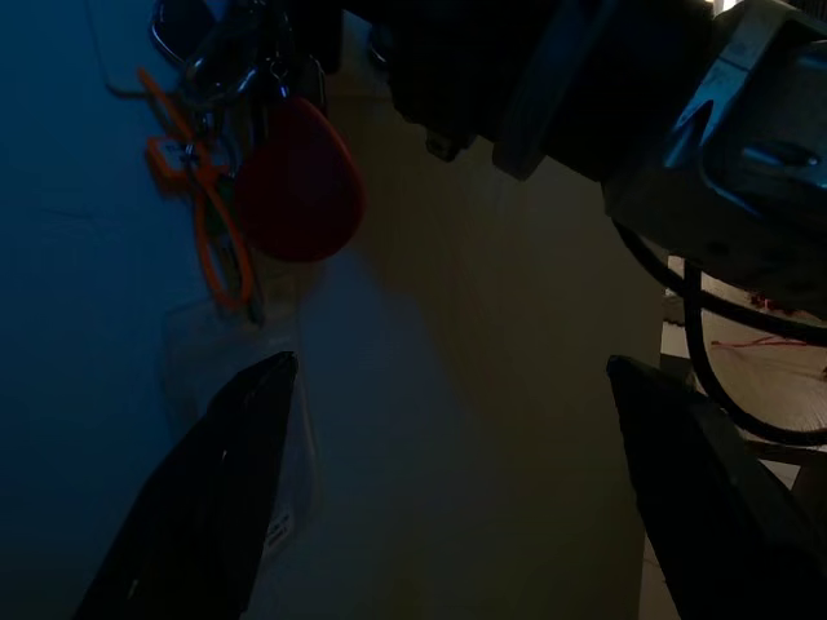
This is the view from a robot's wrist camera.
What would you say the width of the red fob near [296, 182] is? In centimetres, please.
3.6 centimetres
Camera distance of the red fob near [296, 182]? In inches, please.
5.9 inches
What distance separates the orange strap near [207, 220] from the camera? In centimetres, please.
15.7 centimetres
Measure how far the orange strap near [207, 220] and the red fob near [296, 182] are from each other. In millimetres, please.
31 millimetres
